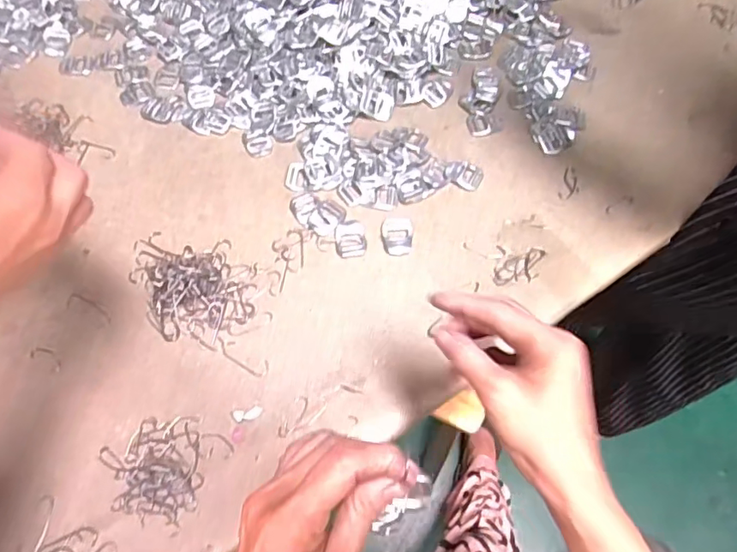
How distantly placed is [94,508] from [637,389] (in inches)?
36.93

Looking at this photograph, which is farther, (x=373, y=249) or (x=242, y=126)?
(x=242, y=126)

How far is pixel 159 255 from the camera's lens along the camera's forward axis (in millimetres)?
517

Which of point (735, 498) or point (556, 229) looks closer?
point (556, 229)

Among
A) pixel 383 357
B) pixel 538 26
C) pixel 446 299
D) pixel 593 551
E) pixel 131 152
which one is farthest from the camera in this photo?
pixel 538 26

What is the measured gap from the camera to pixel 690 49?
0.648 m

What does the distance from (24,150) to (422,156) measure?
375 millimetres

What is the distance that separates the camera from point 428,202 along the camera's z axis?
546 mm

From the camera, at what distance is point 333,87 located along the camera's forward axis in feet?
1.970

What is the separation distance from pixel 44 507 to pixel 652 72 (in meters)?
0.761

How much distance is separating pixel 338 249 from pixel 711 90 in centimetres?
47.4

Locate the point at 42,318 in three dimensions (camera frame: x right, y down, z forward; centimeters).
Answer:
(-29.8, 3.9, 48.7)

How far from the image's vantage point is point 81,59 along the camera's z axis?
0.646 metres

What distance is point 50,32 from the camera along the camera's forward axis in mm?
660

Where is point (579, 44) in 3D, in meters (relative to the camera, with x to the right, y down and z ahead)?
(0.259, -0.284, 0.653)

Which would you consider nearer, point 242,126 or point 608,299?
point 242,126

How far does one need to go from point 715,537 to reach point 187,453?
1.214m

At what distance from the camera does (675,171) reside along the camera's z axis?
0.565 m

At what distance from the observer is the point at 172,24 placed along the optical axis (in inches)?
26.26

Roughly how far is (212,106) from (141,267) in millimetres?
210

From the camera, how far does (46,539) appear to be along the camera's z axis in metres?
0.403

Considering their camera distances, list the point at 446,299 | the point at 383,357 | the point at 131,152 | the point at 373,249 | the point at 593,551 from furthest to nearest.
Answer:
the point at 131,152, the point at 373,249, the point at 383,357, the point at 446,299, the point at 593,551

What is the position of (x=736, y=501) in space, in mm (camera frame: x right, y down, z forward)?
(796, 489, 1154)
